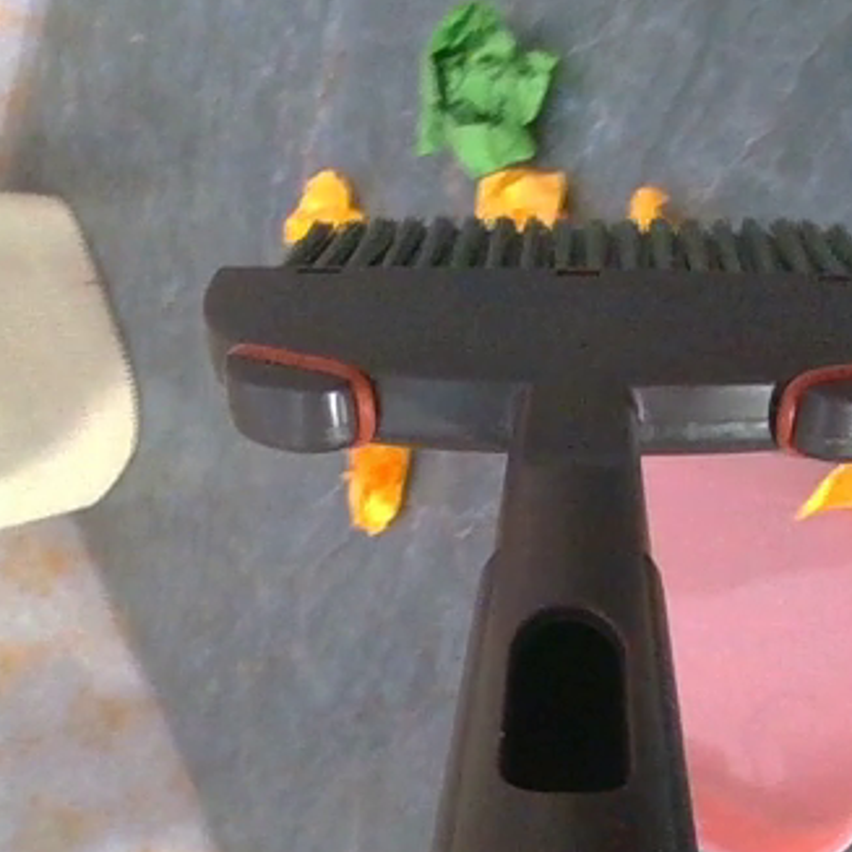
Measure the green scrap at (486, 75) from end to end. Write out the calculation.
True span ~ 5.3 cm
Edges: (465, 168), (501, 15)
Span in pixels = sqrt((501 - 465)**2 + (168 - 15)**2) = 157 px
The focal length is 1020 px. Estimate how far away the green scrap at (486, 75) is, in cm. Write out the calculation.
Depth = focal length * true span / span in pixels = 1020 * 5.3 / 157 = 34.4 cm
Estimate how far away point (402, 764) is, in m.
0.55
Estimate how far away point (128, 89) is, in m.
0.59
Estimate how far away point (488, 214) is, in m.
0.39
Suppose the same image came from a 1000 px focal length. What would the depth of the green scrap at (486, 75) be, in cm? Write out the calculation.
Depth = focal length * true span / span in pixels = 1000 * 5.3 / 157 = 33.8 cm
